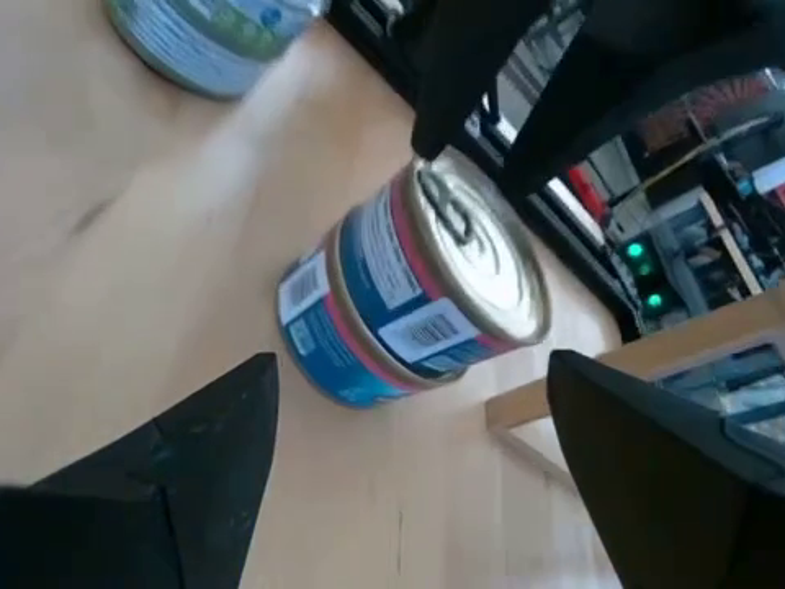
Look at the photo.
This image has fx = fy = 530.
Would the tin at 445,280 remain out ahead of the end effector after it moves 100 mm forward?

no

can u tell if the tin at 445,280 is left or right of gripper

right

